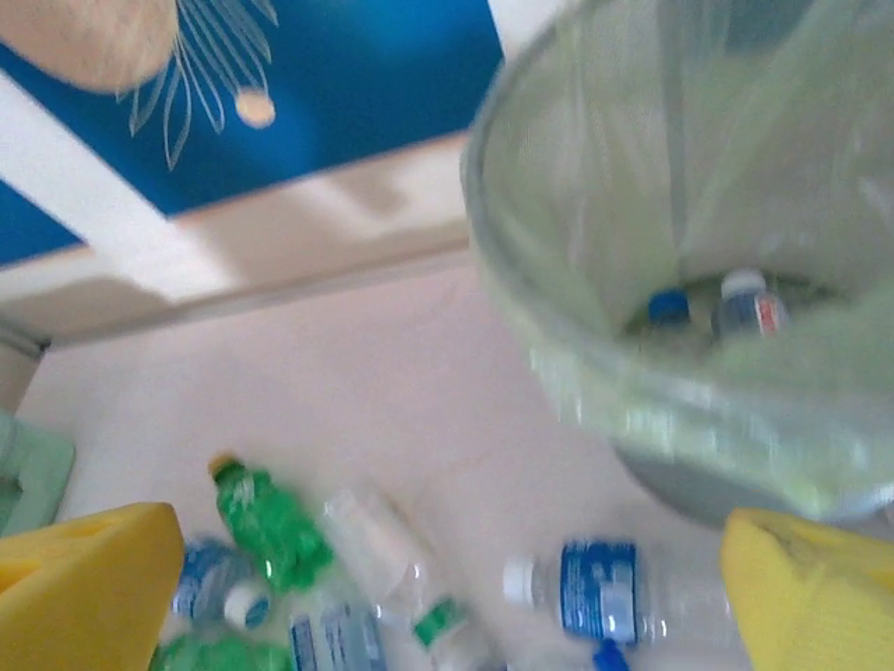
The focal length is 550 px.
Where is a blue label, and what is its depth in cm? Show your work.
Pixel: (597, 593)
Opposite edges: (560, 592), (634, 592)
Apparent size = 634 − 560 = 74 px
Physical size ≈ 4.5 cm
Distance = focal length × physical size ÷ apparent size = 550 × 4.5 ÷ 74 = 33.4 cm
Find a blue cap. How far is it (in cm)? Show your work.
Pixel: (668, 306)
Opposite edges: (648, 306), (687, 306)
Apparent size = 687 − 648 = 39 px
Physical size ≈ 3.0 cm
Distance = focal length × physical size ÷ apparent size = 550 × 3.0 ÷ 39 = 42.3 cm
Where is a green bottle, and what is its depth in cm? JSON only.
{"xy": [271, 527], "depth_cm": 45.0}
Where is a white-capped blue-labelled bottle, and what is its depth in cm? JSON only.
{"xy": [218, 587], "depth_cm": 44.8}
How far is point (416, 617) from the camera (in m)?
0.387
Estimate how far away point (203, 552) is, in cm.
46.0
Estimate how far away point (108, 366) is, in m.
0.735
